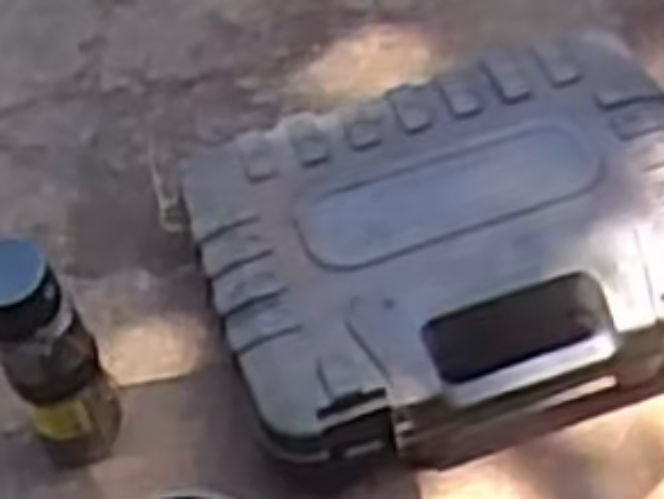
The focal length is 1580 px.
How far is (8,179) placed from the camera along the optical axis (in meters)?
1.169

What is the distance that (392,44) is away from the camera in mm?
1185

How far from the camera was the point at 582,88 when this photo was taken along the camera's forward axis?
1.050m

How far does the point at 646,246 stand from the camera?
957mm

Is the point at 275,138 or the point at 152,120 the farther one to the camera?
the point at 152,120

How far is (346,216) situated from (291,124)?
0.102m

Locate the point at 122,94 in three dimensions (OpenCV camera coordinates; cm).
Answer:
(-15.6, -11.6, 120.5)

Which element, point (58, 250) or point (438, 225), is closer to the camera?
point (438, 225)

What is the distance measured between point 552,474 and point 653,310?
0.121 m

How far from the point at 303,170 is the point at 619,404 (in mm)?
253

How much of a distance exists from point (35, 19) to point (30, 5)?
1.4 cm

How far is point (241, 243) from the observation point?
1003mm

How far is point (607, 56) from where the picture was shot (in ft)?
3.555

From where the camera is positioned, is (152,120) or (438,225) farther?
(152,120)

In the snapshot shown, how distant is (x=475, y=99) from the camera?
1.053 meters

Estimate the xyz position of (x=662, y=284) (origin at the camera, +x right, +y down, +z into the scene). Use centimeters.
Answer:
(20.0, 2.1, 94.6)

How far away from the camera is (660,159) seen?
3.276 feet

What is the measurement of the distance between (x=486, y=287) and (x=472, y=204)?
7.2 cm

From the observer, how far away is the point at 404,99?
1.062 metres

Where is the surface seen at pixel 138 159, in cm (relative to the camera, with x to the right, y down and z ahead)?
(-14.0, -6.6, 116.3)

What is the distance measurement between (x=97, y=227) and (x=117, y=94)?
0.126 metres
